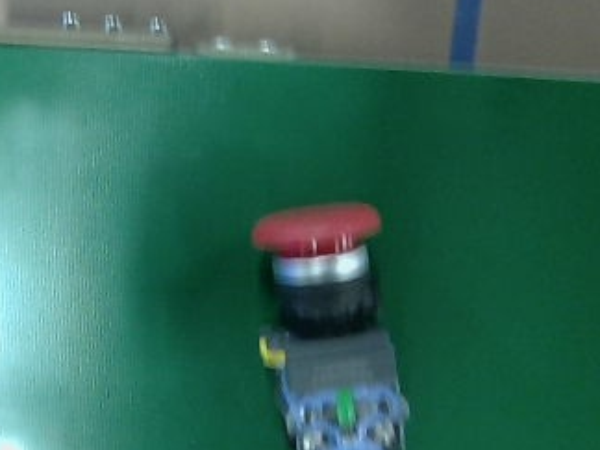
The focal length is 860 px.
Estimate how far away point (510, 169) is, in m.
0.28
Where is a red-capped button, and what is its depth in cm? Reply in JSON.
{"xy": [315, 230], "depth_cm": 27.4}
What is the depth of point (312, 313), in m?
0.28
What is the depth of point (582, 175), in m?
0.28
